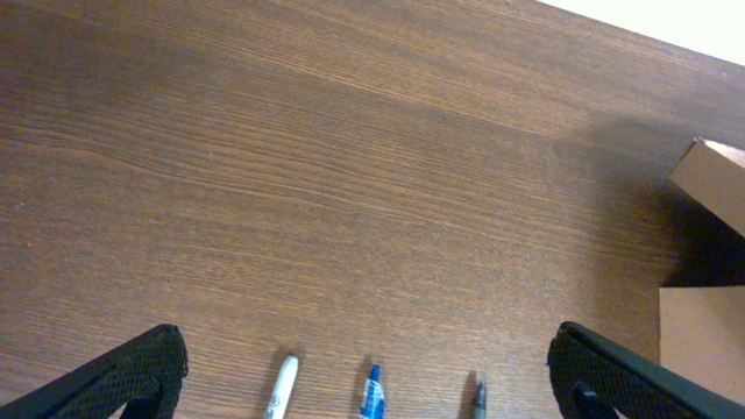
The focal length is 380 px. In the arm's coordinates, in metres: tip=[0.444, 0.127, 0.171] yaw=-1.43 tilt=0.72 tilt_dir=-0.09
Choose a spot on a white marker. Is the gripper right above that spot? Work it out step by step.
White marker: pixel (288, 371)
Going straight down, the gripper lands at: (321, 317)
Error right in the image ~ -0.021 m
Error up in the image ~ -0.034 m
Image right, in the arm's axes = (cos(yaw), sin(yaw)) = (cos(-1.43), sin(-1.43)) = (0.140, -0.990)
Image up, in the arm's axes = (-sin(yaw), cos(yaw)) = (0.990, 0.140)
Move = error right * image right + error up * image up = -0.021 * (0.140, -0.990) + (-0.034) * (0.990, 0.140) = (-0.037, 0.016) m
Goal = tip + move = (0.444, 0.127) + (-0.037, 0.016) = (0.407, 0.143) m
Distance to move = sqrt((-0.037)**2 + 0.016**2) = 0.040 m
Lined up (within 0.02 m)? 0.040 >= 0.02, so no
